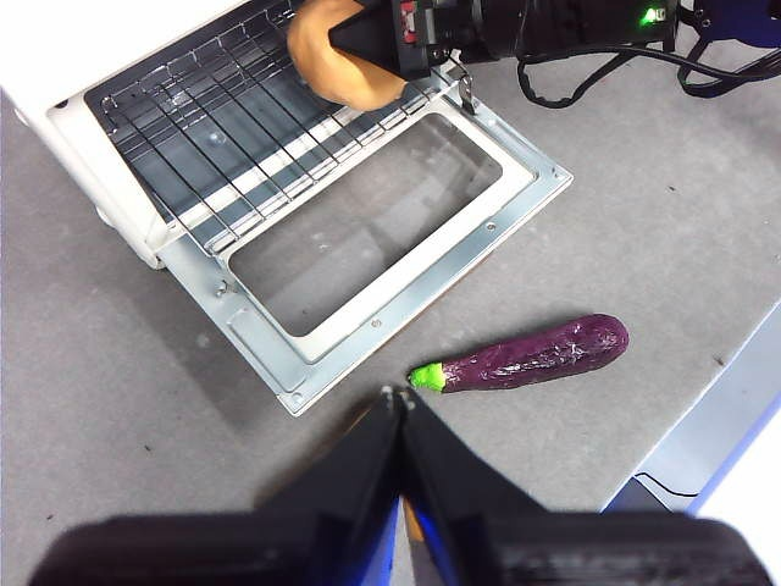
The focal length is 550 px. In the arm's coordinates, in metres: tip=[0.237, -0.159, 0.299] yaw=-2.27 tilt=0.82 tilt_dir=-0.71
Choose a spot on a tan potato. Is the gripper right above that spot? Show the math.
Tan potato: pixel (343, 78)
Spot straight below the gripper: (396, 526)
Offset right in the picture ≈ -0.037 m
Offset up in the picture ≈ 0.277 m
Picture right, in the arm's axes = (cos(yaw), sin(yaw)) = (cos(-2.27), sin(-2.27)) = (-0.644, -0.765)
Picture up, in the arm's axes = (-sin(yaw), cos(yaw)) = (0.765, -0.644)
Move = offset right × picture right + offset up × picture up = -0.037 × (-0.644, -0.765) + 0.277 × (0.765, -0.644) = (0.236, -0.150) m
Target = tip + move = (0.237, -0.159) + (0.236, -0.150) = (0.473, -0.309) m
Length of the move = √(0.236² + (-0.150)²) = 0.280 m
Lined up (within 0.02 m)? 0.280 ≥ 0.02, so no
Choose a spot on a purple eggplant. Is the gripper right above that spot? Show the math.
Purple eggplant: pixel (583, 344)
Spot straight below the gripper: (396, 526)
Offset right in the picture ≈ 0.135 m
Offset up in the picture ≈ 0.118 m
Picture right, in the arm's axes = (cos(yaw), sin(yaw)) = (cos(-2.27), sin(-2.27)) = (-0.644, -0.765)
Picture up, in the arm's axes = (-sin(yaw), cos(yaw)) = (0.765, -0.644)
Move = offset right × picture right + offset up × picture up = 0.135 × (-0.644, -0.765) + 0.118 × (0.765, -0.644) = (0.003, -0.179) m
Target = tip + move = (0.237, -0.159) + (0.003, -0.179) = (0.240, -0.338) m
Length of the move = √(0.003² + (-0.179)²) = 0.179 m
Lined up (within 0.02 m)? 0.179 ≥ 0.02, so no
